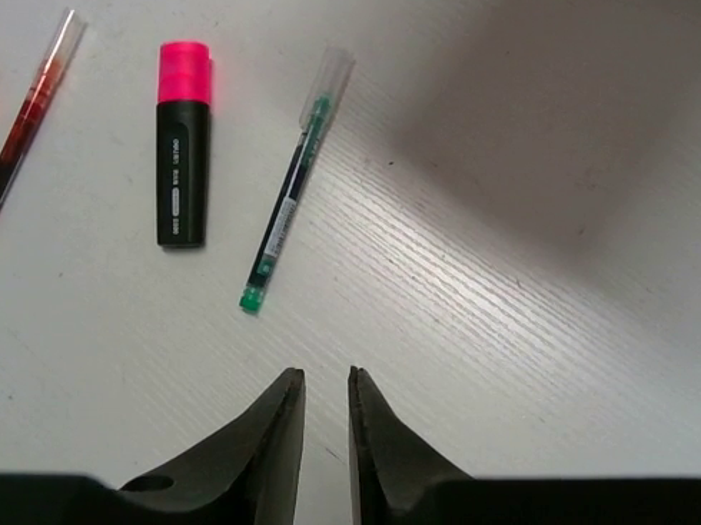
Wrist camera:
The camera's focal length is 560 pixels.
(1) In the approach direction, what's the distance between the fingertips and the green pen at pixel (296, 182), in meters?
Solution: about 0.147 m
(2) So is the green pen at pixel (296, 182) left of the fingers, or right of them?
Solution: left
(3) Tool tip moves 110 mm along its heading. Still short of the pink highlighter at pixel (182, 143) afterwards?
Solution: yes
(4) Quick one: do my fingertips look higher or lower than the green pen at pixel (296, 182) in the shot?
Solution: lower
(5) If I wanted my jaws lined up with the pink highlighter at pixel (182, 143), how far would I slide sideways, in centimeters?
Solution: left 7.9 cm
